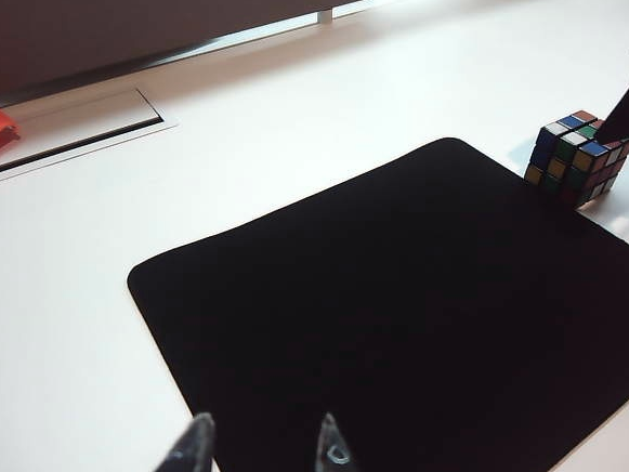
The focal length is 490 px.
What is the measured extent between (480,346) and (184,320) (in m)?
0.215

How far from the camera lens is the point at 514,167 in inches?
19.76

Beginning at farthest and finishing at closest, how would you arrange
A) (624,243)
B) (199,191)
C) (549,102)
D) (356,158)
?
1. (549,102)
2. (356,158)
3. (199,191)
4. (624,243)

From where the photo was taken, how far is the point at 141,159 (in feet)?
1.723

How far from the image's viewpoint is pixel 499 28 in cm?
75.8

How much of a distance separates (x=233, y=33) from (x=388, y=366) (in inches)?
21.82

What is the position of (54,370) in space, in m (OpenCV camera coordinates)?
(-0.180, 0.094, 0.342)

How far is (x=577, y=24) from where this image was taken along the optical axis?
2.515 feet

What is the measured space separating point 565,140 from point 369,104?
0.239m

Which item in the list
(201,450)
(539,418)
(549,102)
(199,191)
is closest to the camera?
(201,450)

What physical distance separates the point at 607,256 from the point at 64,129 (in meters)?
0.571

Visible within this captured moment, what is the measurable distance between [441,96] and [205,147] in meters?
0.295

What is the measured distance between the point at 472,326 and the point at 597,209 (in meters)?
0.194

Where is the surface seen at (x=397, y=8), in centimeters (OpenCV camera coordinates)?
(14.0, -38.2, 83.1)

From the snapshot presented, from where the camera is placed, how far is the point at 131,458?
0.977 ft

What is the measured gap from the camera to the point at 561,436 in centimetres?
29.9

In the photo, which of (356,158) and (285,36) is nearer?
(356,158)

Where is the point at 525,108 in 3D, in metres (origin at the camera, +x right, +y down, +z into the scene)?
(0.249, -0.150, 0.585)

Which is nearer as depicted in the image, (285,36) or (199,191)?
(199,191)

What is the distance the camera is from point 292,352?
1.133 feet

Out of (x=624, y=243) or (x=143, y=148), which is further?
(x=143, y=148)

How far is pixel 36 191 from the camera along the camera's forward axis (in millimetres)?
488

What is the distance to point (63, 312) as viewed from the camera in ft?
1.241
